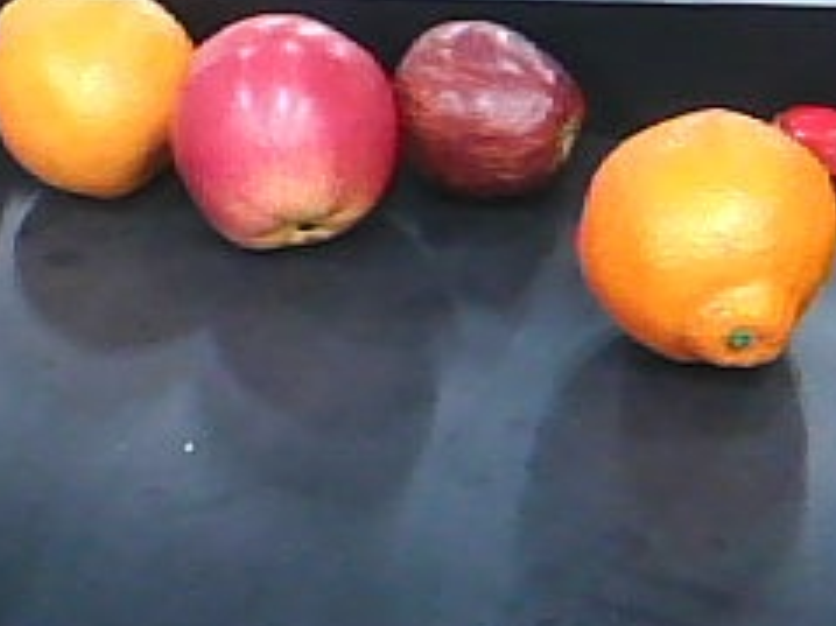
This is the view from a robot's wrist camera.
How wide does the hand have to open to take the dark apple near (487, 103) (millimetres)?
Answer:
76
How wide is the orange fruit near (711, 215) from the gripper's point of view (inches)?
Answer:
3.5
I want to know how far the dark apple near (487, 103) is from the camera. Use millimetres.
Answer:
708
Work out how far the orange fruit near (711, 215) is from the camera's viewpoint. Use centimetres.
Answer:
59.6
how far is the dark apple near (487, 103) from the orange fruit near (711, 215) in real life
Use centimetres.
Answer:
14.4
